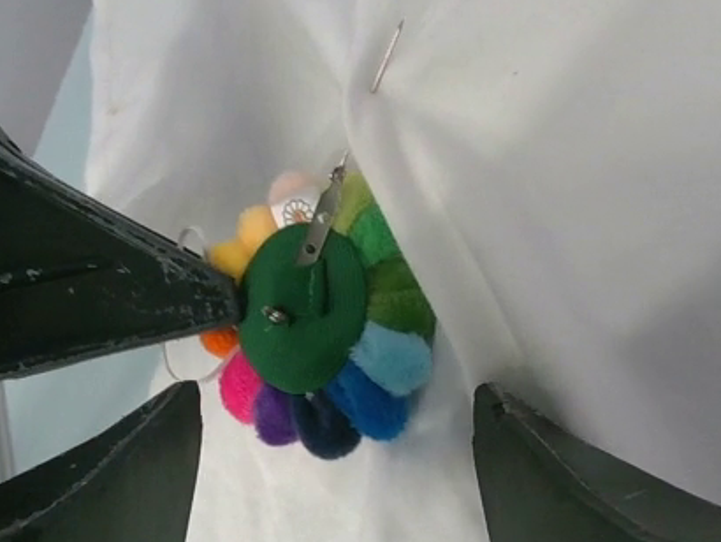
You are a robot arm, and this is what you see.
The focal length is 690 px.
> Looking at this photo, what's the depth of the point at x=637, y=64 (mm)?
132 mm
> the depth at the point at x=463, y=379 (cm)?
15.4 cm
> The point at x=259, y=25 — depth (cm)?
23.5 cm
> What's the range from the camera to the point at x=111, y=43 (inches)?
13.2 in
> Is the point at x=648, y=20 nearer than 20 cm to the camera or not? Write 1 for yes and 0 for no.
1
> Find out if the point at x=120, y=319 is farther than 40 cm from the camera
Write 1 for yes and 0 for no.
0
